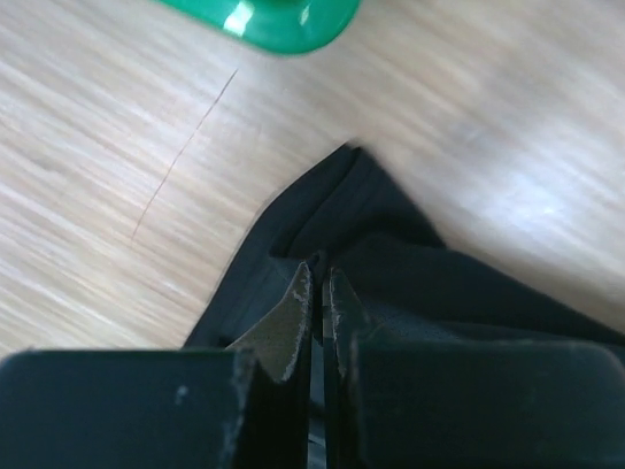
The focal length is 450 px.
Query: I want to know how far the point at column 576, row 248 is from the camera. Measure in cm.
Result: The depth is 18.3 cm.
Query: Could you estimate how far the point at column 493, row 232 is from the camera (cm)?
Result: Its depth is about 18.7 cm.
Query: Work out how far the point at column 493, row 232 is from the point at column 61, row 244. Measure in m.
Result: About 0.213 m.
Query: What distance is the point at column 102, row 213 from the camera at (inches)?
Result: It's roughly 8.8 in from the lens.
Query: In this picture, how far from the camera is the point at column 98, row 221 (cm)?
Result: I'd say 22.7 cm.
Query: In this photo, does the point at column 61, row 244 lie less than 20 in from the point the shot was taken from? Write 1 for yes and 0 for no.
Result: 1
